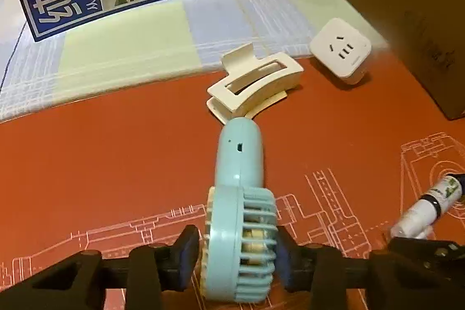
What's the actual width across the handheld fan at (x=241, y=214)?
3.2 centimeters
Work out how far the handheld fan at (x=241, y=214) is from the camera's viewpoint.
13.4 centimeters
